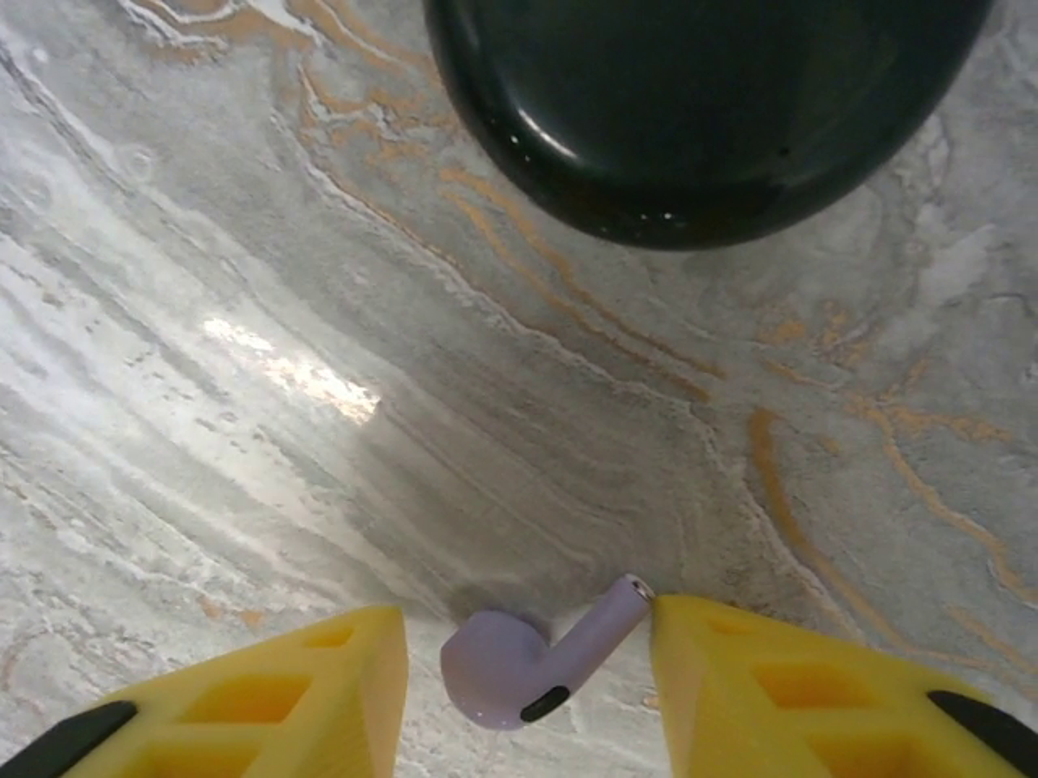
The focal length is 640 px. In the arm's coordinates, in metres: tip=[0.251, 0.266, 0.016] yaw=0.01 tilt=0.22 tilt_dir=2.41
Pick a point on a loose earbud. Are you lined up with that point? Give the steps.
Loose earbud: pixel (527, 657)
Spot straight below the gripper: (528, 629)
Error right in the image ≈ 0.000 m
Error up in the image ≈ -0.002 m
Image right, in the arm's axes = (cos(yaw), sin(yaw)) = (cos(0.01), sin(0.01)) = (1.000, 0.010)
Image up, in the arm's axes = (-sin(yaw), cos(yaw)) = (-0.010, 1.000)
Move = error right · image right + error up · image up = 0.000 · (1.000, 0.010) + (-0.002) · (-0.010, 1.000) = (0.000, -0.002) m
New position = tip + move = (0.251, 0.266) + (0.000, -0.002) = (0.251, 0.264) m
Length of the move = √(0.000² + (-0.002)²) = 0.002 m
Lined up (within 0.02 m)? 0.002 < 0.02, so yes
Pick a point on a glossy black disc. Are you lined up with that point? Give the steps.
Glossy black disc: pixel (698, 98)
Spot straight below the gripper: (528, 629)
Error right in the image ≈ 0.019 m
Error up in the image ≈ 0.069 m
Image right, in the arm's axes = (cos(yaw), sin(yaw)) = (cos(0.01), sin(0.01)) = (1.000, 0.010)
Image up, in the arm's axes = (-sin(yaw), cos(yaw)) = (-0.010, 1.000)
Move = error right · image right + error up · image up = 0.019 · (1.000, 0.010) + 0.069 · (-0.010, 1.000) = (0.018, 0.069) m
New position = tip + move = (0.251, 0.266) + (0.018, 0.069) = (0.269, 0.335) m
Length of the move = √(0.018² + 0.069²) = 0.071 m
Lined up (within 0.02 m)? 0.071 ≥ 0.02, so no
